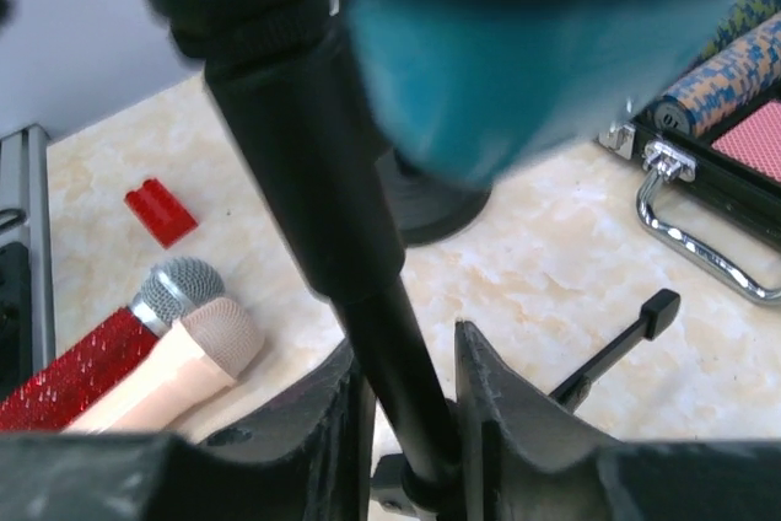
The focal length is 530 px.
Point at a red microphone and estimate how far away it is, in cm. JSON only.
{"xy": [62, 391], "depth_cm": 29.6}
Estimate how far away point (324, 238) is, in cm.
7.6
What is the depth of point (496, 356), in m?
0.110
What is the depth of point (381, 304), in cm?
8.7
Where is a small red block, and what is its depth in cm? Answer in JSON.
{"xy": [162, 215], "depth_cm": 40.9}
